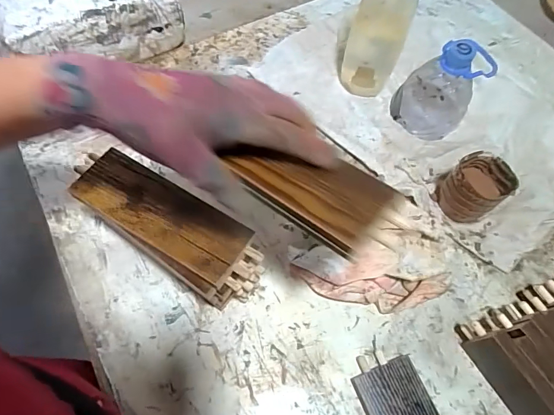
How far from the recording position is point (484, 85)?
57.6cm

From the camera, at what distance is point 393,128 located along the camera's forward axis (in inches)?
21.69

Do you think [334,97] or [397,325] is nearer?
[397,325]

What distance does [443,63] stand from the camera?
473 millimetres

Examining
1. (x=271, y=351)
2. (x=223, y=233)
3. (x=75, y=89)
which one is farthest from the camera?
(x=271, y=351)

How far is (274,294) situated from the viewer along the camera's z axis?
43.2cm

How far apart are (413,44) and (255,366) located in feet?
1.844

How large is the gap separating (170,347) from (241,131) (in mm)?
266

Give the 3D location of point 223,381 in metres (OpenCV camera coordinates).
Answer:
(-0.055, 0.179, 0.389)

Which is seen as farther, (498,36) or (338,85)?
(498,36)

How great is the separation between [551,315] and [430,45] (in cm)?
47.0

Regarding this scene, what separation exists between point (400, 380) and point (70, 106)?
1.247ft

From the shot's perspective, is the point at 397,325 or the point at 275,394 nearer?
the point at 275,394

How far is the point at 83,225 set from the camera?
0.459 meters

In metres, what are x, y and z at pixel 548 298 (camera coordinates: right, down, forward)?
(0.300, 0.101, 0.418)

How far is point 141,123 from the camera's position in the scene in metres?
0.228

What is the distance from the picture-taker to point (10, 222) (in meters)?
1.501

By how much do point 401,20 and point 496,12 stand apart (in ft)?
1.102

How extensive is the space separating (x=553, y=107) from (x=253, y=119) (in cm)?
54.8

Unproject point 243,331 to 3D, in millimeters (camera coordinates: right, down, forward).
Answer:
(-36, 135, 413)

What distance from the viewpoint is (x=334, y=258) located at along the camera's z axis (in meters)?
0.420

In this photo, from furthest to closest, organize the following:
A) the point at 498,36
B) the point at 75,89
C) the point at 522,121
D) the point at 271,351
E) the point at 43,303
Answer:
the point at 43,303
the point at 498,36
the point at 522,121
the point at 271,351
the point at 75,89

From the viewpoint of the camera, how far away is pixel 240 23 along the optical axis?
66.7 cm
